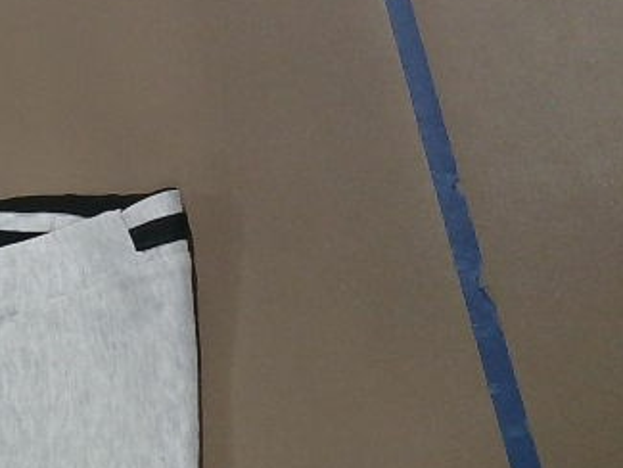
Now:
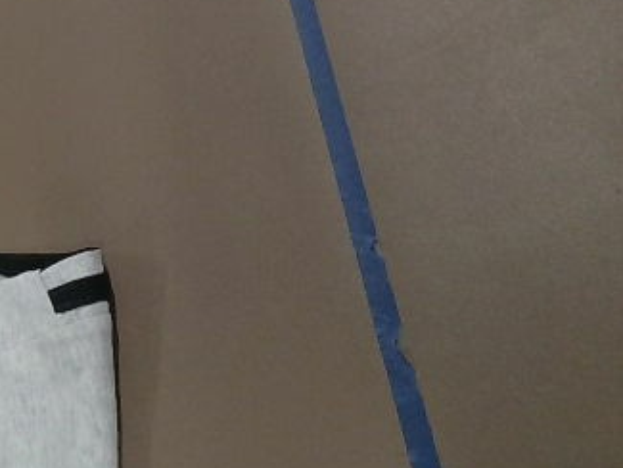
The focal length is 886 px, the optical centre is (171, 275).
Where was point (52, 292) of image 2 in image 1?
[133, 231]
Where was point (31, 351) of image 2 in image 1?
[112, 289]
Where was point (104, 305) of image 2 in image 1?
[183, 244]
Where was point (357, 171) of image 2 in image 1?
[438, 110]
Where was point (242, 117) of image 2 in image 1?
[320, 58]
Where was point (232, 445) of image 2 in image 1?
[312, 379]
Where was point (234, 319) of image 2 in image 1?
[313, 257]
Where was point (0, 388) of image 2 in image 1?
[81, 325]
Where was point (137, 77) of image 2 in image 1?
[213, 20]
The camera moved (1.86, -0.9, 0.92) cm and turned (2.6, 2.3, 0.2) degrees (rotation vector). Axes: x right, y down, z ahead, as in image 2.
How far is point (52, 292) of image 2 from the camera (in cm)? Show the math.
In image 1: (133, 231)
Lens distortion: small
Corrected for the turn = (133, 231) rotated by (-2.6, -2.3, -0.2) degrees = (97, 271)
Parallax in x = 97 - 52 = 45 px
Pixels from centre = 97 - 171 = -74 px
Depth = (focal length * move right - pixels from centre * move ahead) / parallax = (886 * 1.86 - (-74) * 0.92) / 45 = (1647.96 - (-68.08)) / 45 = 1716.04 / 45 = 38.1 cm
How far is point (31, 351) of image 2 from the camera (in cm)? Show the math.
In image 1: (112, 289)
Lens distortion: small
Corrected for the turn = (112, 289) rotated by (-2.6, -2.3, -0.2) degrees = (76, 330)
Parallax in x = 76 - 31 = 45 px
Pixels from centre = 76 - 171 = -95 px
Depth = (focal length * move right - pixels from centre * move ahead) / parallax = (886 * 1.86 - (-95) * 0.92) / 45 = (1647.96 - (-87.4)) / 45 = 1735.36 / 45 = 38.6 cm
